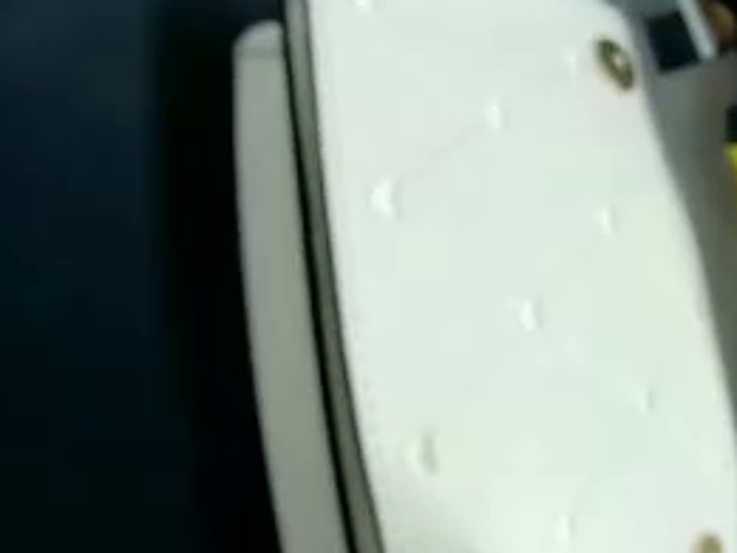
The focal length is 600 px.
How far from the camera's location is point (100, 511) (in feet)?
0.357

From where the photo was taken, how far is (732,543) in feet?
0.495

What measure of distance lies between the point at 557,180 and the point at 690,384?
0.073 m

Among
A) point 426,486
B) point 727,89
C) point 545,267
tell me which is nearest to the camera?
point 426,486

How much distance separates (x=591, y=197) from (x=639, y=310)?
0.032m

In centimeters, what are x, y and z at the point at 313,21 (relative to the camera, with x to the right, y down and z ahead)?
(-1.1, -4.9, 10.7)

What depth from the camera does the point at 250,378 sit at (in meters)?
0.147

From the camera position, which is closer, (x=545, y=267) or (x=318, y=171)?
(x=318, y=171)

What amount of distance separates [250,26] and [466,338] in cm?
12.8

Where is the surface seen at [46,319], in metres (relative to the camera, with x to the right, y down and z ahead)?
(-0.067, 0.007, 0.113)

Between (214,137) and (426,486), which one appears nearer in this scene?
(426,486)

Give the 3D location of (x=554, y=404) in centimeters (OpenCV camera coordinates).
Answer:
(3.9, 2.6, 11.9)

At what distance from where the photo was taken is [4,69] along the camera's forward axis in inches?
4.61

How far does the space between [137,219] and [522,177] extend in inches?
3.50

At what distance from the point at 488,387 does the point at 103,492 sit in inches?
3.22

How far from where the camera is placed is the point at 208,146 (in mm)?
156

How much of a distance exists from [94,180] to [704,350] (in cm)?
17.3

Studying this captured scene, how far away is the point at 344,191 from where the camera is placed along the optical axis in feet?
0.338

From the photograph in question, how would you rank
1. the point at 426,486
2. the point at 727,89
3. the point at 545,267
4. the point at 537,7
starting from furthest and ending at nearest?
1. the point at 727,89
2. the point at 537,7
3. the point at 545,267
4. the point at 426,486

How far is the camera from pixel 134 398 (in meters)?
0.123

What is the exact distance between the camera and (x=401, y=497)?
9.6 centimetres

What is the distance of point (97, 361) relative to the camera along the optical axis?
4.70 inches

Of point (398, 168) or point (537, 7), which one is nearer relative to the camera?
point (398, 168)
